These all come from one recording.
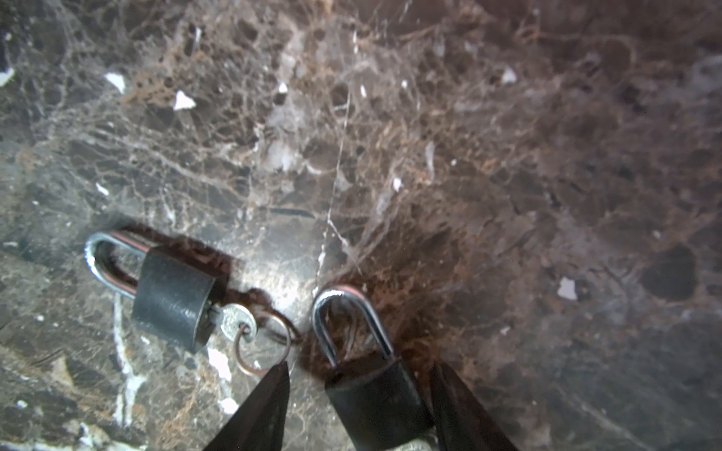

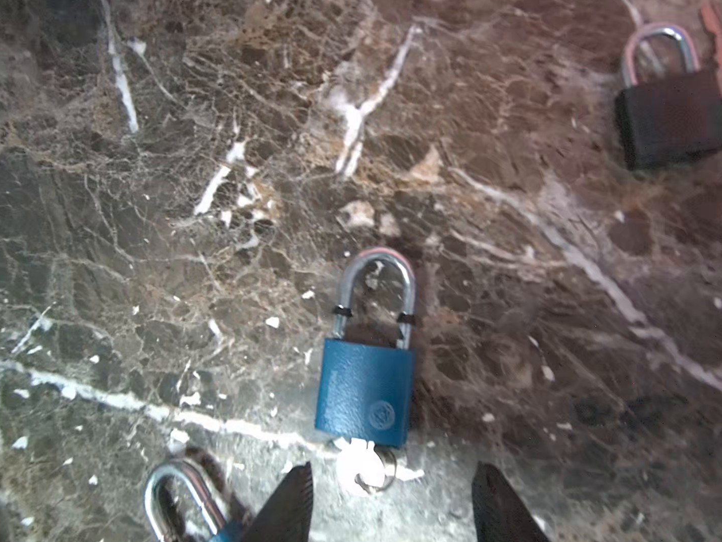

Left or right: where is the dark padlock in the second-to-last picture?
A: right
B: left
B

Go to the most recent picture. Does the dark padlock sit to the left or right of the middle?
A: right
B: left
A

